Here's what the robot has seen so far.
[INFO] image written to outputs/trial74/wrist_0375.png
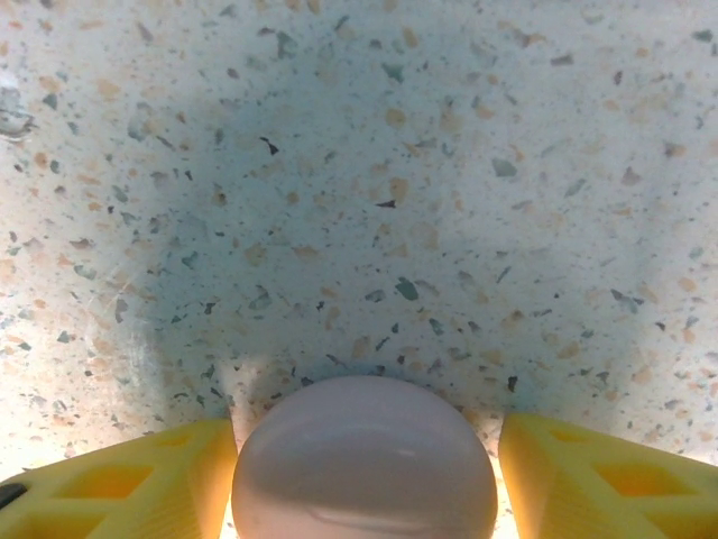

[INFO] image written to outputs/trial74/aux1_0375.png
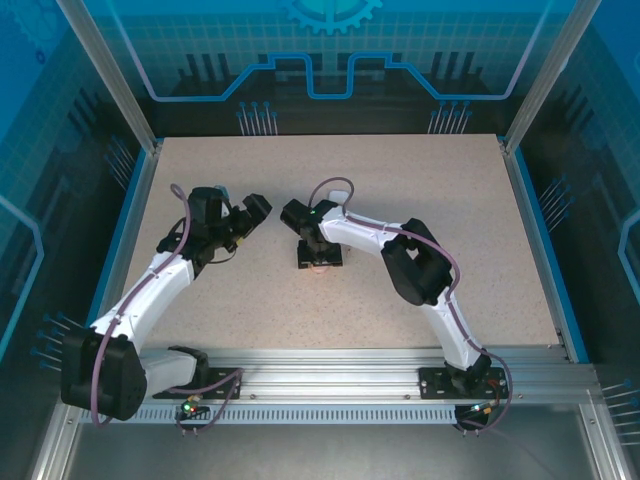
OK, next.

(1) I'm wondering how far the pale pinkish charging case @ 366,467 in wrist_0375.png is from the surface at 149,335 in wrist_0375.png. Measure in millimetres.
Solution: About 48mm apart.
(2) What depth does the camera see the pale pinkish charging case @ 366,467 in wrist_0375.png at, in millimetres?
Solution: It's about 76mm away.
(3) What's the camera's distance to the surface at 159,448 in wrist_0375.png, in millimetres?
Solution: About 75mm from the camera.
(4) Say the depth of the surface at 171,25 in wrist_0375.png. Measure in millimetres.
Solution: Somewhere near 66mm.
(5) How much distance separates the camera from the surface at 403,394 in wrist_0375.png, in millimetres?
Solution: About 80mm.
